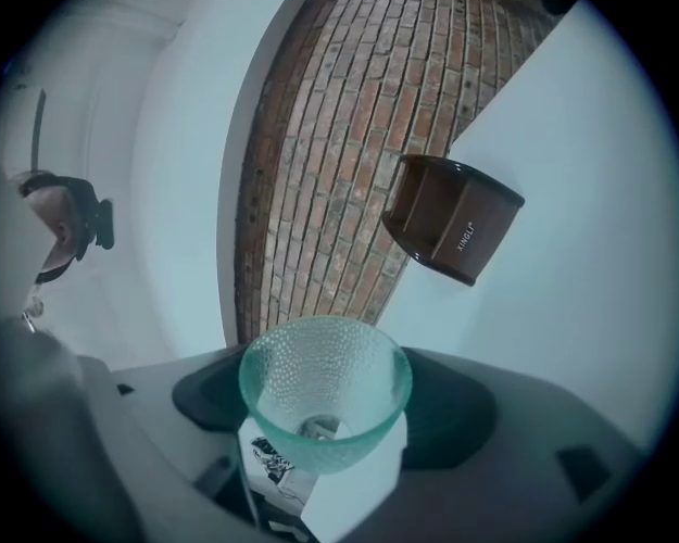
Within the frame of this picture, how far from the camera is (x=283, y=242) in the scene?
611 millimetres

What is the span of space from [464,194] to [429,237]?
2.75 inches

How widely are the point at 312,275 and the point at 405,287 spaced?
342 mm

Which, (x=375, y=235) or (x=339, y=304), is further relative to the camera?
(x=339, y=304)

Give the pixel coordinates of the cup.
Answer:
(325, 386)

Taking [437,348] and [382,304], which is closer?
[437,348]

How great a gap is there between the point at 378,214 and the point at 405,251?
337mm

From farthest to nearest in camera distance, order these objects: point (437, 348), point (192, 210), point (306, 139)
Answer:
point (192, 210) → point (306, 139) → point (437, 348)

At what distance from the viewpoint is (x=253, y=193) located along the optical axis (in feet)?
1.894

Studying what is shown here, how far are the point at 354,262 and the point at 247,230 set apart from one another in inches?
19.13

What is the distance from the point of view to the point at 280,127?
0.456 meters

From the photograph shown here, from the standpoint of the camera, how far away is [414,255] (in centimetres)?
16.9

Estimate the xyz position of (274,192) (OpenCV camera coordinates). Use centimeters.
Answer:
(-24.1, -29.5, 55.2)

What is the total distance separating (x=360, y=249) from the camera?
1.739 ft

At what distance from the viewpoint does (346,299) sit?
1.994ft

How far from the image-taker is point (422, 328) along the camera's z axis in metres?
0.239

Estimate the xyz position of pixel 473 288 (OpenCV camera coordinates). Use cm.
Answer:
(14.4, 1.8, 15.0)

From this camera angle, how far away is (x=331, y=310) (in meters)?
0.644
